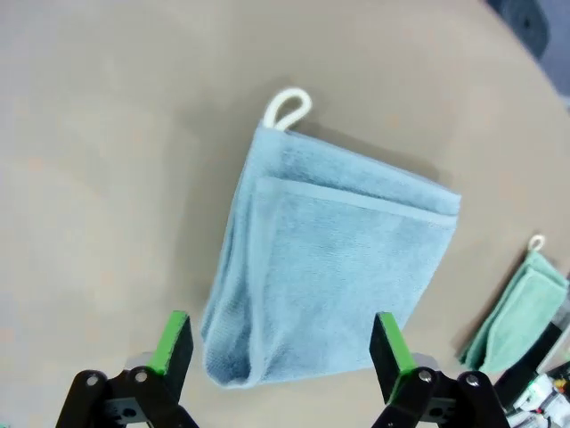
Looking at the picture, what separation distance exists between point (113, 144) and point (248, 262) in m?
0.109

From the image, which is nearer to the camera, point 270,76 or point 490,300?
point 270,76

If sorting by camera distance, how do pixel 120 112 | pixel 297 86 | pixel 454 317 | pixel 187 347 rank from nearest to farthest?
pixel 187 347 < pixel 120 112 < pixel 297 86 < pixel 454 317

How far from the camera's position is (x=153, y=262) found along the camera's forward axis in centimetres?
20.7

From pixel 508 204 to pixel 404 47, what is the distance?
0.661ft

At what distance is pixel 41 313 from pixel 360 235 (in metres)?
0.255

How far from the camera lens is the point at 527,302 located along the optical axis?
34.3 centimetres

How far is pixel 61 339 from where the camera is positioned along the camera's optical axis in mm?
214

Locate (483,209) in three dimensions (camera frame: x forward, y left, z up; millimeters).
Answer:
(268, -187, 10)

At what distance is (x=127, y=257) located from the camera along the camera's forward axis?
0.201 m

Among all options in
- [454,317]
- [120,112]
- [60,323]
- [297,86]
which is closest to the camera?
[120,112]

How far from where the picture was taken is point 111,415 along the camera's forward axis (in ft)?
0.250

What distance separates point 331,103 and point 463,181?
141 millimetres

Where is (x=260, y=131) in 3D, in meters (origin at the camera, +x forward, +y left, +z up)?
(0.177, 0.015, 0.050)

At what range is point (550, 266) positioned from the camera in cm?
33.4

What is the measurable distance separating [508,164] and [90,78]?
13.56 inches

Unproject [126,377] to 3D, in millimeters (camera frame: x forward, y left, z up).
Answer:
(84, 50, -49)

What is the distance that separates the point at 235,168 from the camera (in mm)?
196

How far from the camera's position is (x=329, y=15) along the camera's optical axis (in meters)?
0.168

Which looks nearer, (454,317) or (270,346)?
(270,346)

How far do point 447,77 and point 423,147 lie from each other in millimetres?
58

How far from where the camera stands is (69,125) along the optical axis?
0.156 metres

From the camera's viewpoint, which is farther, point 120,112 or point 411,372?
point 120,112
